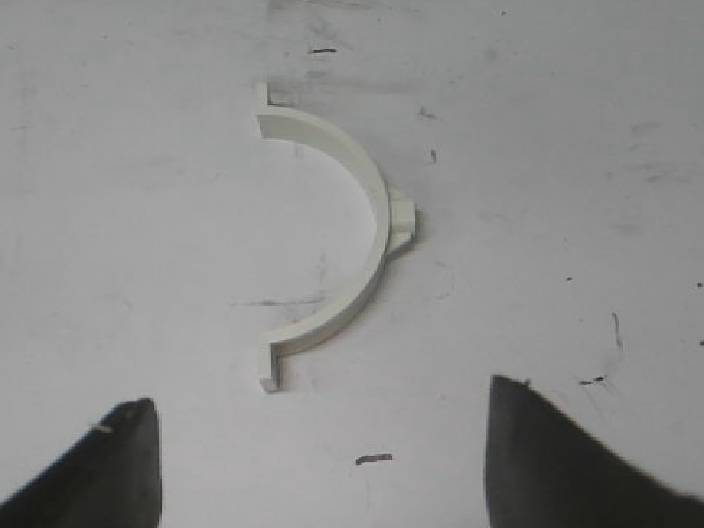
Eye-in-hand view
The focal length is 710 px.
| depth at pixel <29, 212> | 34.4 cm |
| depth at pixel <703, 199> | 34.1 cm |
| depth at pixel <183, 69> | 37.8 cm |
